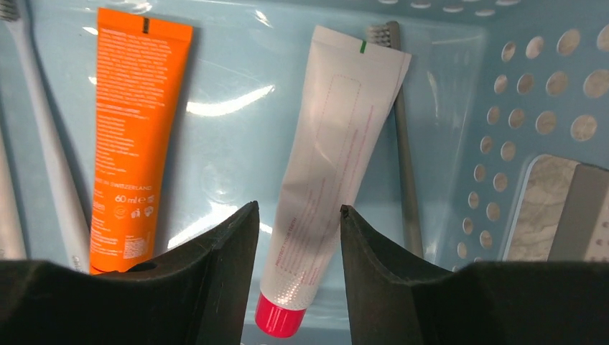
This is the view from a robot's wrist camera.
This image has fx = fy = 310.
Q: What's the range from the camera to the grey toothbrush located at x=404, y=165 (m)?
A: 0.177 meters
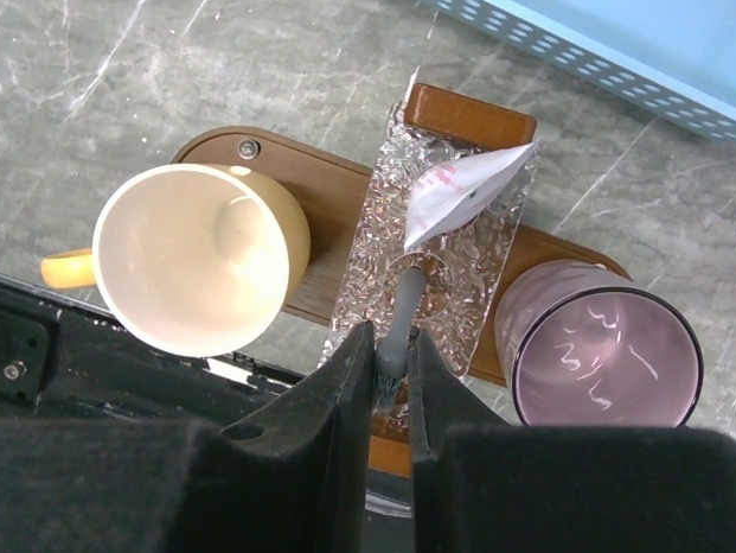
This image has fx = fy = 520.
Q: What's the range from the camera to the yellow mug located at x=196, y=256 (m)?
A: 0.282 meters
